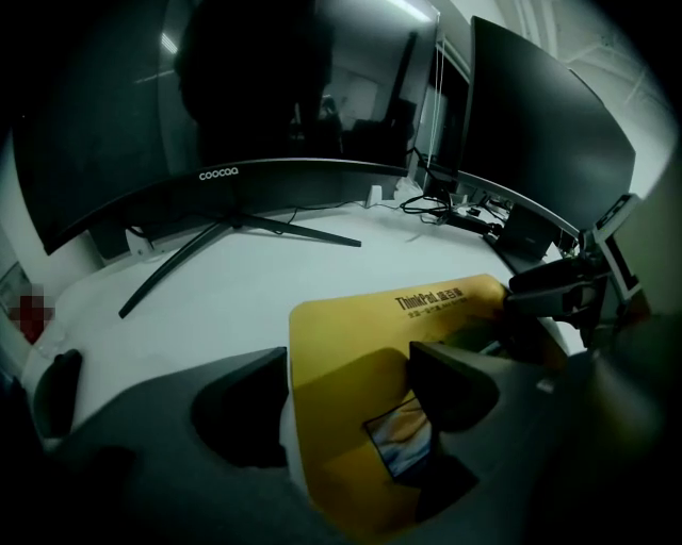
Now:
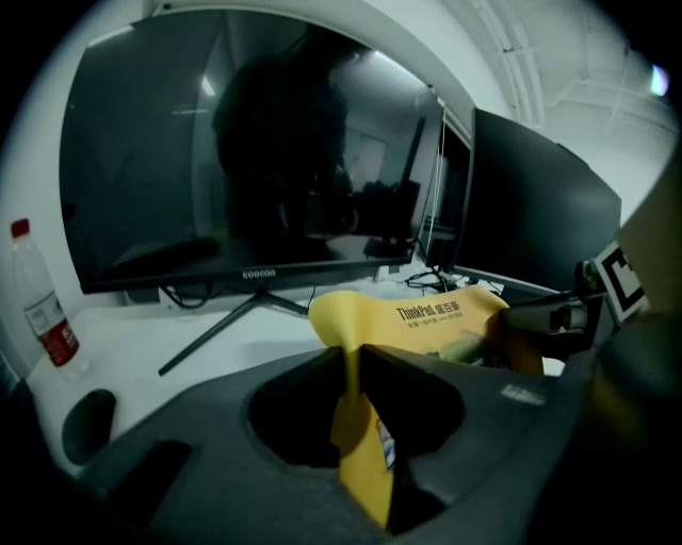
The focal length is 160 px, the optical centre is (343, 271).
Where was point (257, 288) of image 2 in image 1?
[228, 211]
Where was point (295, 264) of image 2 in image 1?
[264, 159]
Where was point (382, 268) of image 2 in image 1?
[374, 189]
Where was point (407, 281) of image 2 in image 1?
[403, 206]
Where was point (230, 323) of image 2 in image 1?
[199, 246]
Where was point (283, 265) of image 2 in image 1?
[249, 161]
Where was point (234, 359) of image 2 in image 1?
[199, 282]
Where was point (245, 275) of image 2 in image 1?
[204, 176]
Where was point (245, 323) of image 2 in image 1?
[216, 248]
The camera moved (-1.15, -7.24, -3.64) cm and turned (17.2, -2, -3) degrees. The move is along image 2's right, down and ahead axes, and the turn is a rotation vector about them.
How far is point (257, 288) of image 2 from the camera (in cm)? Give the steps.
Same point in image 1: (228, 211)
Lens distortion: too large to triangulate
Depth ~ 28.8 cm
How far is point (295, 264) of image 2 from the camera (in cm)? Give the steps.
Same point in image 1: (264, 159)
Lens distortion: too large to triangulate
Depth ~ 22.4 cm
